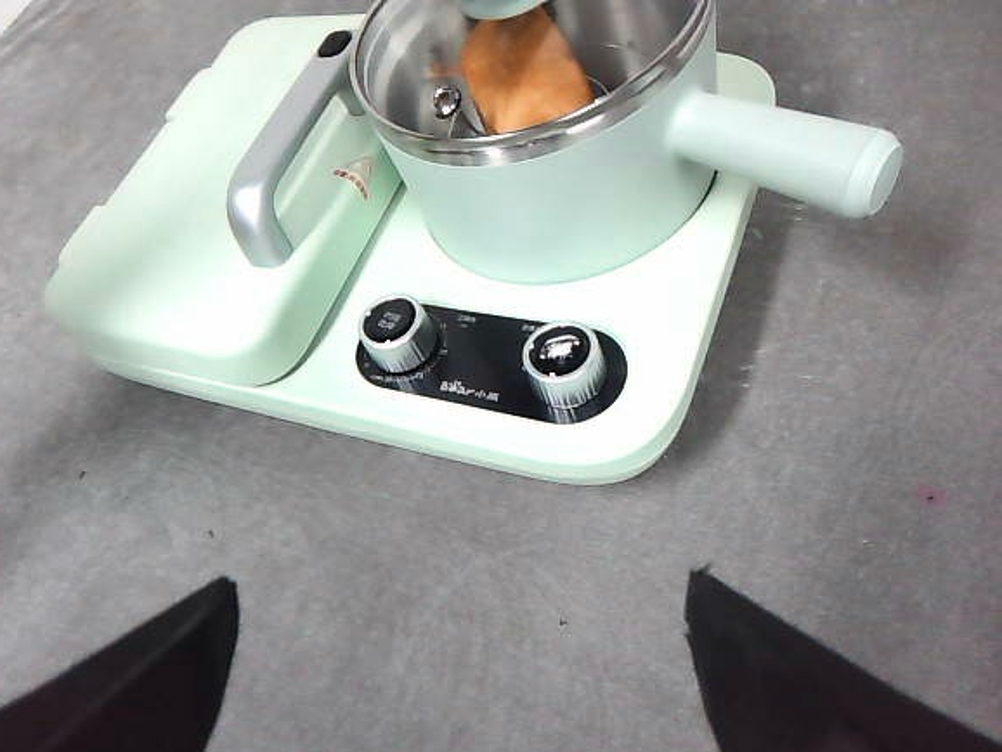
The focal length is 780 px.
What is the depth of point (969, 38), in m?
0.450
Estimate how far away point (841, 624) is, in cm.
31.3
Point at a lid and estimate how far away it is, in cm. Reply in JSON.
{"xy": [630, 44], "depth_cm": 37.3}
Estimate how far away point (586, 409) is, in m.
0.332
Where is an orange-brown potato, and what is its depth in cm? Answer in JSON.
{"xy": [526, 78], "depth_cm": 32.9}
